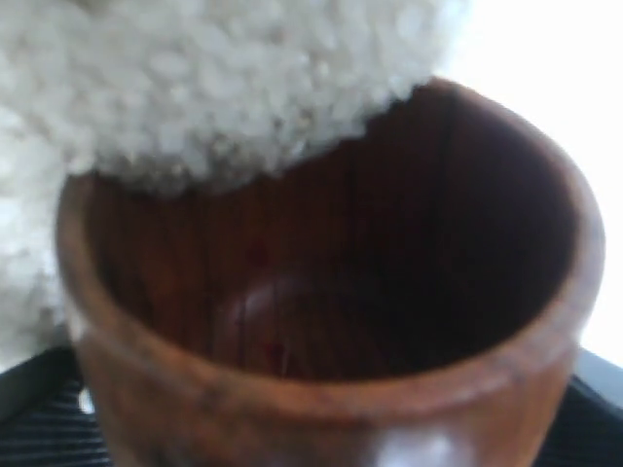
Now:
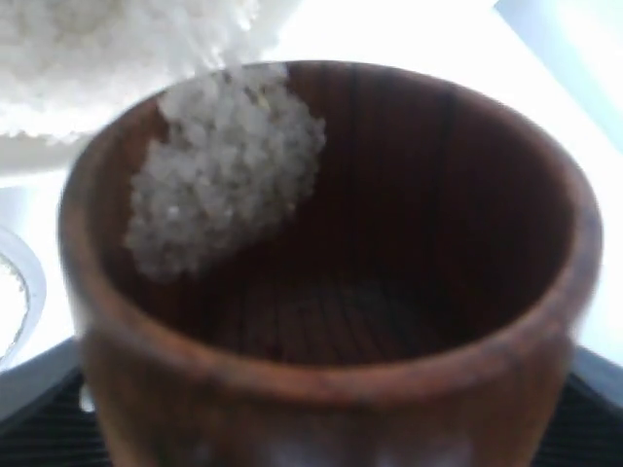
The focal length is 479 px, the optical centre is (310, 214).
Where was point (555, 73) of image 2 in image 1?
out of view
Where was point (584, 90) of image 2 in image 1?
out of view
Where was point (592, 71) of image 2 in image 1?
out of view
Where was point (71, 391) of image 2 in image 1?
on the gripper
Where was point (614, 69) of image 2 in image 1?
out of view
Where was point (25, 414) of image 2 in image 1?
on the gripper
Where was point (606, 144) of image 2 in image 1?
out of view
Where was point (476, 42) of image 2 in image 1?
out of view
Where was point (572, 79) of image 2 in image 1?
out of view
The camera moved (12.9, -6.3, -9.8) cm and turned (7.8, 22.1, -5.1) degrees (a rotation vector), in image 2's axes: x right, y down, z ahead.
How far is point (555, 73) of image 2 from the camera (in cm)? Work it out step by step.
Match in image 1: out of view, so can't triangulate
Estimated depth ≈ 40.8 cm
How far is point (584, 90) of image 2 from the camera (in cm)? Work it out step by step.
Match in image 1: out of view, so can't triangulate
Estimated depth ≈ 40.0 cm
